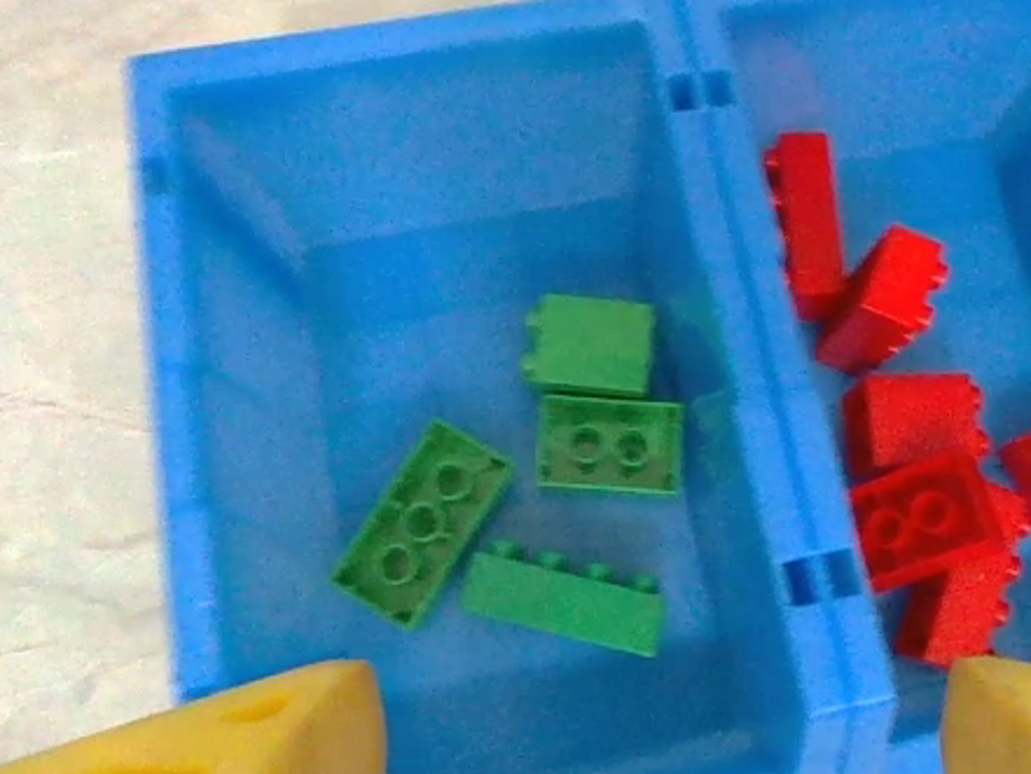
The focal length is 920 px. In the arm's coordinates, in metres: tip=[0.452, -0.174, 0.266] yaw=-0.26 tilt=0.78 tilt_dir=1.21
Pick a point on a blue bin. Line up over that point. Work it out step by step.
Blue bin: at (760, 387)
Going straight down, the gripper lands at: (592, 678)
Error right in the image ≈ 0.038 m
Error up in the image ≈ 0.071 m
Image right, in the arm's axes = (cos(yaw), sin(yaw)) = (cos(-0.26), sin(-0.26)) = (0.966, -0.257)
Image up, in the arm's axes = (-sin(yaw), cos(yaw)) = (0.257, 0.966)
Move = error right × image right + error up × image up = 0.038 × (0.966, -0.257) + 0.071 × (0.257, 0.966) = (0.055, 0.059) m
Goal = tip + move = (0.452, -0.174) + (0.055, 0.059) = (0.507, -0.115) m
Length of the move = √(0.055² + 0.059²) = 0.081 m
Lined up before moving (within 0.02 m)? 0.081 ≥ 0.02, so no
